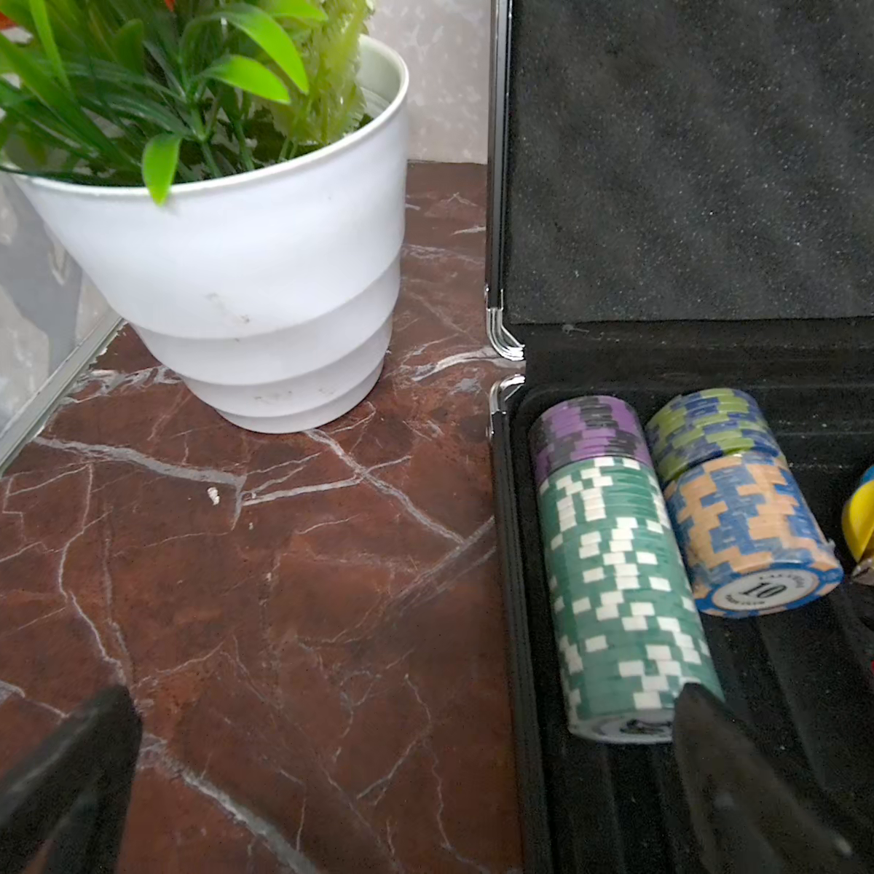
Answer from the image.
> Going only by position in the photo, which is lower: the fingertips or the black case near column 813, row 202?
the fingertips
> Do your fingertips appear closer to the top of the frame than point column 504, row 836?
yes
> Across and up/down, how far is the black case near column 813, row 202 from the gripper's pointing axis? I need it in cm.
right: 14.0cm; up: 7.9cm
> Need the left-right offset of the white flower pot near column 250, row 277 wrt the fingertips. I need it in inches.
left: 2.0in
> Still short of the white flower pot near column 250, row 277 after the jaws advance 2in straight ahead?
yes
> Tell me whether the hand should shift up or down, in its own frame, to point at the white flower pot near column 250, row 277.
up
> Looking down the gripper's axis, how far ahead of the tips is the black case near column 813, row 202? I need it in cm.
13.1cm
